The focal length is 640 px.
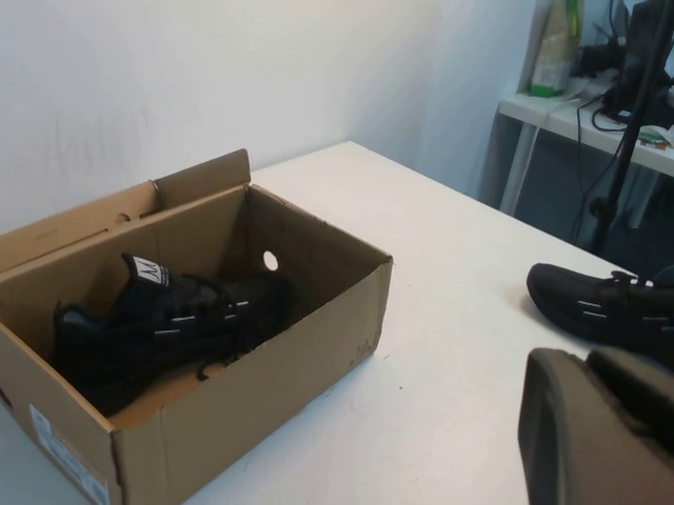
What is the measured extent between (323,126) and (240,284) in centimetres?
51.7

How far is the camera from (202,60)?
0.89m

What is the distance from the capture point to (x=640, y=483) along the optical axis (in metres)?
0.07

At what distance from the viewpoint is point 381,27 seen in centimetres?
110.3

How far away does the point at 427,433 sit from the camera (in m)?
0.61

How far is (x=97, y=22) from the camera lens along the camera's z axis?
0.76 metres

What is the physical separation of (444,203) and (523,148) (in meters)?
0.67

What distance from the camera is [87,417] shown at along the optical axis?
43.2cm

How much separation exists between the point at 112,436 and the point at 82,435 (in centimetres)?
4.6

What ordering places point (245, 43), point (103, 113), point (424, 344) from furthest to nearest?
point (245, 43) > point (103, 113) > point (424, 344)

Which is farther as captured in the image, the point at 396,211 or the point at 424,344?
the point at 396,211

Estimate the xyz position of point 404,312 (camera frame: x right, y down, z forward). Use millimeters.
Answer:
(85, 55, 758)

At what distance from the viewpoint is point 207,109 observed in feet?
3.05

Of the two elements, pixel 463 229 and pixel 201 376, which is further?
pixel 463 229

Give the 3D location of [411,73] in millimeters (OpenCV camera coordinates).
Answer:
(148, -370, 1220)

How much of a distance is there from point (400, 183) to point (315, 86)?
0.21 metres

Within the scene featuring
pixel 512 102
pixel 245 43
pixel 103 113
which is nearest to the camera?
pixel 103 113

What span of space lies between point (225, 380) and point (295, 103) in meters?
0.67

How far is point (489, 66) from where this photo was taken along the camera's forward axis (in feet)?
4.58

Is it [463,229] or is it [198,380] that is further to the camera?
[463,229]

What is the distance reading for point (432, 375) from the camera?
0.68m

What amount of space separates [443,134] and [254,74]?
0.57 m

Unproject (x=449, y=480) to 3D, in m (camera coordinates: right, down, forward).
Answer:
(0.102, 0.188, 0.566)
